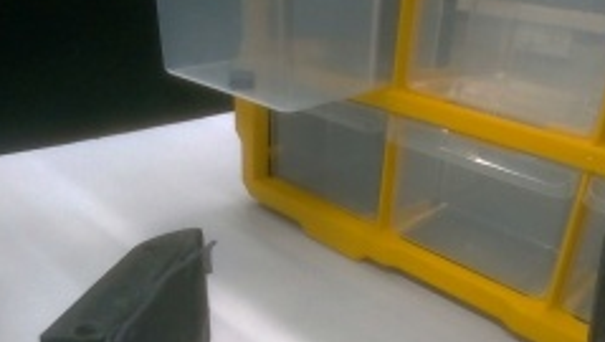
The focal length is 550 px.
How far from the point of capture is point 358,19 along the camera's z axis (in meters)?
0.294

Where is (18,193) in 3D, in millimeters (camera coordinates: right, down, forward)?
(-222, 19, 451)

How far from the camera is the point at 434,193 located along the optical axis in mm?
334

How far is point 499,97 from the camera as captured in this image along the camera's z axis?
0.940ft

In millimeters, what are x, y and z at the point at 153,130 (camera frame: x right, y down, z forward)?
(-154, -41, 595)

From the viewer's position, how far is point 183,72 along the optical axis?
1.060ft

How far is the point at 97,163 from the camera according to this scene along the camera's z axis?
1.675ft

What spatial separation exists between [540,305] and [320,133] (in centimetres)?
18.6

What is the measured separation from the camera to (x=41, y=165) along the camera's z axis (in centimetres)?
50.2

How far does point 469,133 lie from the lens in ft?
0.962

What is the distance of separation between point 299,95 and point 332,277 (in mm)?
132

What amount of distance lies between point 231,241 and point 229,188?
0.285 ft

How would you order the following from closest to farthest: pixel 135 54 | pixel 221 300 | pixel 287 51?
pixel 287 51, pixel 221 300, pixel 135 54

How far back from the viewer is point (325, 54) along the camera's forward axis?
0.934 feet

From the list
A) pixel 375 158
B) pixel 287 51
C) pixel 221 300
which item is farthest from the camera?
pixel 375 158

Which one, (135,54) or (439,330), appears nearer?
(439,330)

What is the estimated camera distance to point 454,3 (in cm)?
29.4

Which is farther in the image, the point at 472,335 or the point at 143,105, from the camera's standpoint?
the point at 143,105

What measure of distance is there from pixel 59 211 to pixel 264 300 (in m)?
0.190

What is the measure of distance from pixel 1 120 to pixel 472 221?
0.431 m

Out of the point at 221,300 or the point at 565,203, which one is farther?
the point at 221,300

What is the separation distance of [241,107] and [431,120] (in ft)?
0.561

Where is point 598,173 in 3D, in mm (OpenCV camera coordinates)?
(139, 1, 248)
